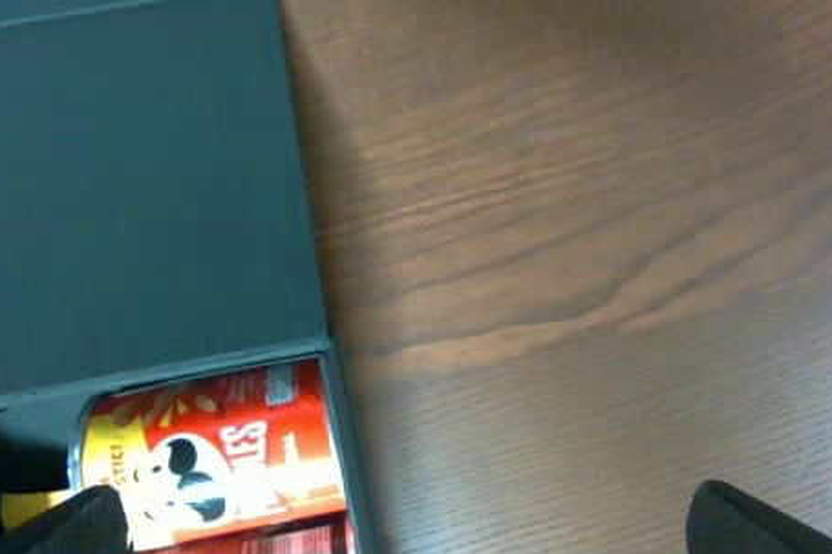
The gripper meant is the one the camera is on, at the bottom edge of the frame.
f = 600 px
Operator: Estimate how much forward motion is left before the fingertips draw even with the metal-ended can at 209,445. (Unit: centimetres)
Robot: I'd say 11.1 cm.
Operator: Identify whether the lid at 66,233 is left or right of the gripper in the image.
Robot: I'm going with left.
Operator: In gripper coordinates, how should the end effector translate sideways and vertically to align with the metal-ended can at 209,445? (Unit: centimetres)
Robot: Go 7.2 cm left and 6.8 cm down.
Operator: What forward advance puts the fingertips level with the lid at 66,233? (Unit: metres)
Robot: Something like 0.149 m.
